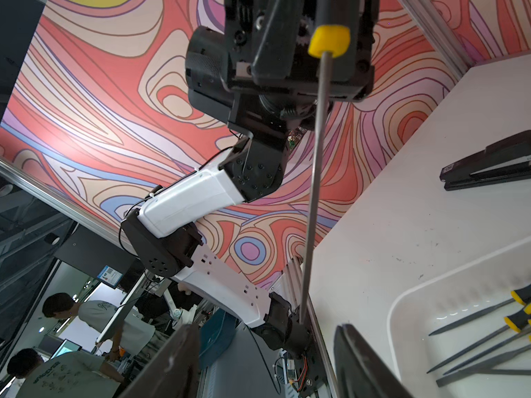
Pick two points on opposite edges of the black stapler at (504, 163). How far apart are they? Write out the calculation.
Real size ≈ 6.9 cm
Edge pixels: (500, 140), (507, 181)
Apparent size = √((507 - 500)² + (181 - 140)²) = 42 px
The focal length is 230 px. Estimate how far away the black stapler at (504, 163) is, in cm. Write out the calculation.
Depth = focal length × real size / apparent size = 230 × 6.9 / 42 = 37.8 cm
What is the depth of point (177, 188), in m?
0.32
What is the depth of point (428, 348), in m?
0.34
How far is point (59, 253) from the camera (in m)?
0.80
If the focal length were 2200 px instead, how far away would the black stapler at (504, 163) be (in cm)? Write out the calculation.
Depth = focal length × real size / apparent size = 2200 × 6.9 / 42 = 361.4 cm
